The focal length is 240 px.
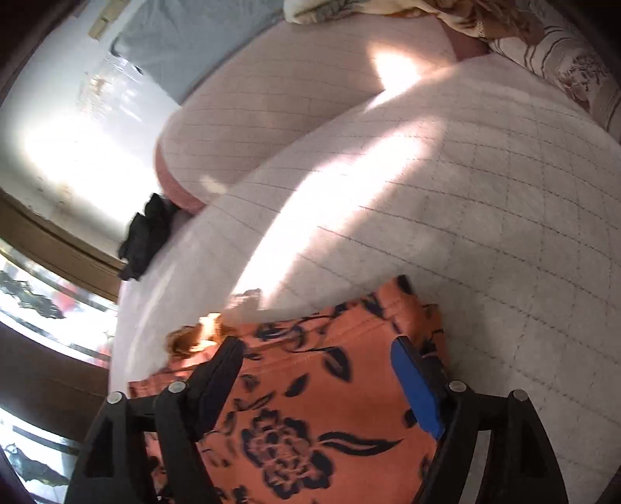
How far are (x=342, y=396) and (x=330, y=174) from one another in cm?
23.3

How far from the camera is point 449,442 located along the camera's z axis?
0.05 meters

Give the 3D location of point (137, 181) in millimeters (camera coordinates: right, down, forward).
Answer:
(-715, -367, 726)

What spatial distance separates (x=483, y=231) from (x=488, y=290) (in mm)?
45

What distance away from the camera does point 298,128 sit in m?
0.37

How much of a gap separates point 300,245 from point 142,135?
796 mm

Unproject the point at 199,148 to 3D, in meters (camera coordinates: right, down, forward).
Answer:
(-0.231, -0.249, 0.397)

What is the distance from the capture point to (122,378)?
1.467ft

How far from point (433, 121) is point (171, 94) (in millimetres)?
571

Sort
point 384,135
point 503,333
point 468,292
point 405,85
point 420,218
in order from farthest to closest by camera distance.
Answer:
point 405,85 → point 384,135 → point 420,218 → point 468,292 → point 503,333

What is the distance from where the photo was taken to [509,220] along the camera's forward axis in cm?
13.0

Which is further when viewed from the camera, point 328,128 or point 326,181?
point 328,128

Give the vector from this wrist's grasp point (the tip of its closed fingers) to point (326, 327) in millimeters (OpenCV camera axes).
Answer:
(8, 3, 38)

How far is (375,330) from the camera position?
0.14m

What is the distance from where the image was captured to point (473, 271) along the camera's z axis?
138 mm

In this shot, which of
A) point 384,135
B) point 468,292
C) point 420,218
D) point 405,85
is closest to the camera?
point 468,292

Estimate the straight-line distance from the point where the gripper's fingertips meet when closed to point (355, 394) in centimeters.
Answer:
4.6

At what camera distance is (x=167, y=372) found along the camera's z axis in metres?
0.27

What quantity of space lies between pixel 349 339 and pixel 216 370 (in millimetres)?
92

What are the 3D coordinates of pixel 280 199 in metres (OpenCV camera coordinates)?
(-0.045, -0.096, 0.303)

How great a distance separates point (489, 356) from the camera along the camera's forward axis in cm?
11.1

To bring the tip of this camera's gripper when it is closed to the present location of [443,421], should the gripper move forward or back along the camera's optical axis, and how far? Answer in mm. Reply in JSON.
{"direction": "back", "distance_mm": 70}

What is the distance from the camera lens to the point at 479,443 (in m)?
0.09

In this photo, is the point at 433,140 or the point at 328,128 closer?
the point at 433,140

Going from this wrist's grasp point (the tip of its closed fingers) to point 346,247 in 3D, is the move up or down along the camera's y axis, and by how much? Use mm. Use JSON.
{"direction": "up", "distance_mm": 58}

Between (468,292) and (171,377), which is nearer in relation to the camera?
(468,292)

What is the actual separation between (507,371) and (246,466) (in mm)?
201
